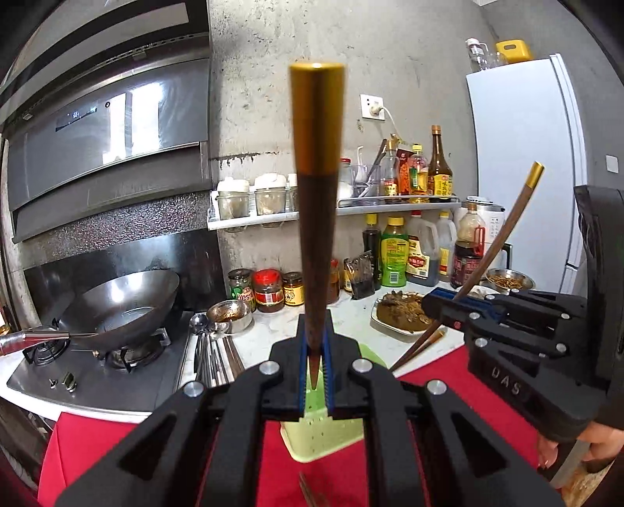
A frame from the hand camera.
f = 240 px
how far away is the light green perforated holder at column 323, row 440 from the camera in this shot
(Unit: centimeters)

The light green perforated holder at column 323, row 440 sits about 25.3cm away.

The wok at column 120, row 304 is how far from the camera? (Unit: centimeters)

About 52.4cm.

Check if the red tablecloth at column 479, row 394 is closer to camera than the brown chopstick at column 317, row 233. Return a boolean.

False

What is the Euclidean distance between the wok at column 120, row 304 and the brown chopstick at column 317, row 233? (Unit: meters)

Looks like 0.738m.

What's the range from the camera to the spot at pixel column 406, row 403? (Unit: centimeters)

Roughly 6.3cm.

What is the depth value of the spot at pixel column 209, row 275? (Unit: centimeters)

Close to 67.9cm.

